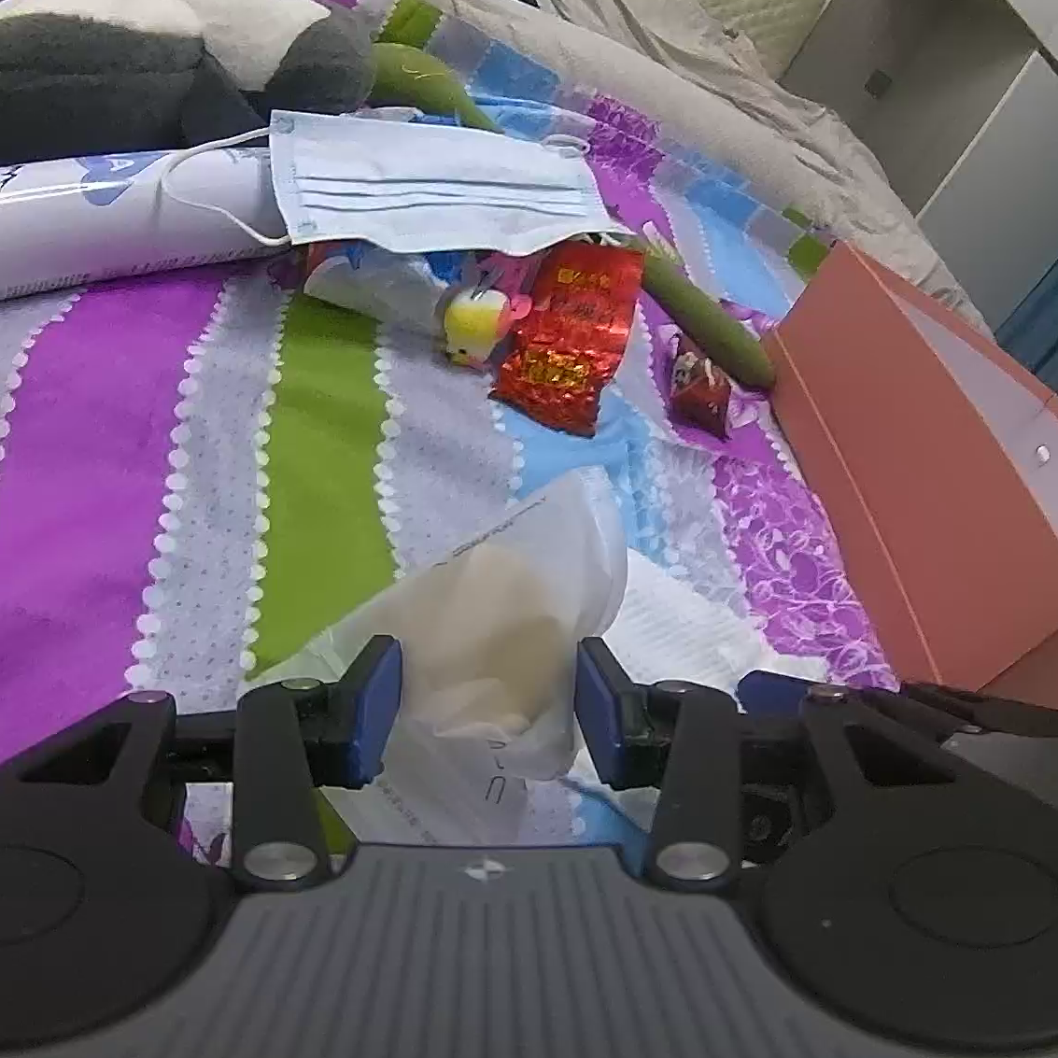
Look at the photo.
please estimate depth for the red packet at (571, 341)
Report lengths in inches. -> Roughly 13.3 in from the viewpoint.
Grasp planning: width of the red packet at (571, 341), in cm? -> Looks like 5.0 cm.
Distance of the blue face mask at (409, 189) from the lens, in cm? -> I'd estimate 32.2 cm.
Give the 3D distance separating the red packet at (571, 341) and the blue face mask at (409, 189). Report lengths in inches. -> Around 4.4 in.
